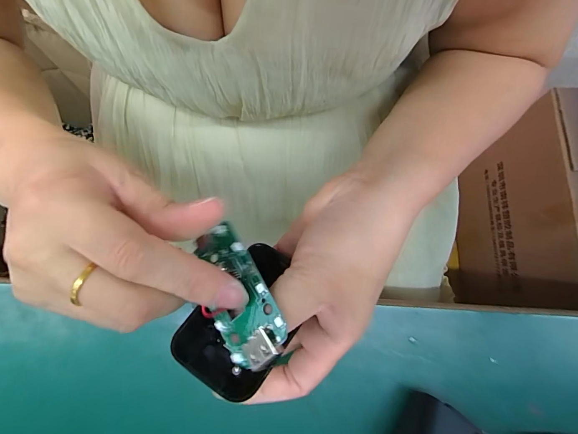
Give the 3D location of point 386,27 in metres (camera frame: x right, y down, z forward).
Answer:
(0.049, -0.096, 0.163)

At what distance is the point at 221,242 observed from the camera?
0.150 meters

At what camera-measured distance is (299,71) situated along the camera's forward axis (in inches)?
7.00

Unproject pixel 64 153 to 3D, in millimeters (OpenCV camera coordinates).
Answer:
(-94, -26, 134)

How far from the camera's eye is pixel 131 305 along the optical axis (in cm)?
12.2

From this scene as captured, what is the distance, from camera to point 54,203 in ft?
0.370

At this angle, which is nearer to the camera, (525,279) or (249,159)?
(249,159)

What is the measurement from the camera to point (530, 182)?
68.8 cm

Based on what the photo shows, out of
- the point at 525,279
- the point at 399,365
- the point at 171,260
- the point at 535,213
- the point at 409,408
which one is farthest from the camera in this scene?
the point at 525,279

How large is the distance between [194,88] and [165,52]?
25 millimetres

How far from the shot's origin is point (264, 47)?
15.9 cm

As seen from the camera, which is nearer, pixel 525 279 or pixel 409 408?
pixel 409 408

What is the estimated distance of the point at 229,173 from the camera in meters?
0.273

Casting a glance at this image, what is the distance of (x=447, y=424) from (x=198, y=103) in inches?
9.33

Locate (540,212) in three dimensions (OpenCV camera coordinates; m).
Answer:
(0.511, -0.010, 0.651)

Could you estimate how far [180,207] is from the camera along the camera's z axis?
5.26 inches

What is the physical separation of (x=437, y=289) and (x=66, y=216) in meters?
0.362

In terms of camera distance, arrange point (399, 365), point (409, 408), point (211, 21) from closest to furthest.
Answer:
point (211, 21)
point (409, 408)
point (399, 365)

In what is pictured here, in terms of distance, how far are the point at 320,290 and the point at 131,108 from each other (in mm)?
238

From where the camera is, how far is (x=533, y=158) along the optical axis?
69.1 centimetres

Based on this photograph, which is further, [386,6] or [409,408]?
[409,408]

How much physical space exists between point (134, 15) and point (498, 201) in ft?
2.900

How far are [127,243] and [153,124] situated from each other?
7.31 inches
